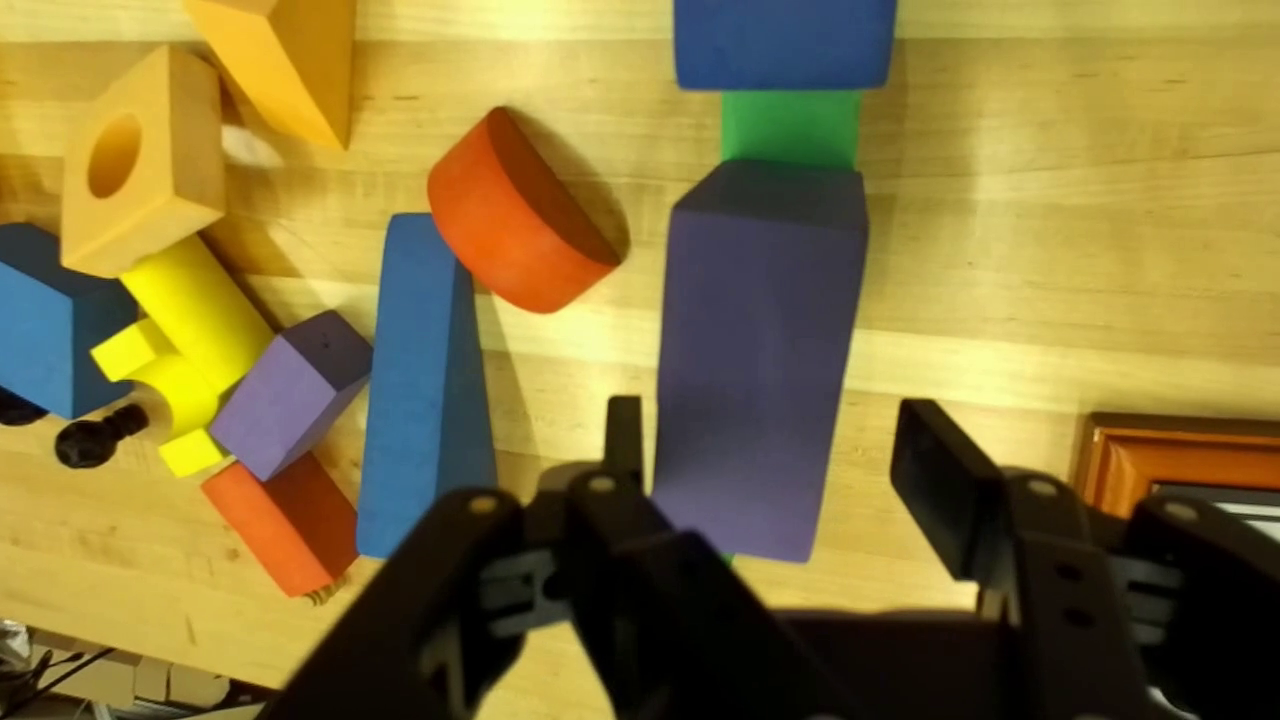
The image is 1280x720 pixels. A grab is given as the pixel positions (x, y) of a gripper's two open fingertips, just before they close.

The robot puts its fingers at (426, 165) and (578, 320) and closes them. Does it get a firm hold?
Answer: Yes

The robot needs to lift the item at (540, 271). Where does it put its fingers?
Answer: [[447, 264], [605, 152]]

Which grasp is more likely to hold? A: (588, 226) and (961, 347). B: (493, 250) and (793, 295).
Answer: A

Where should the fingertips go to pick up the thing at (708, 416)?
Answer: [[642, 330], [892, 361]]

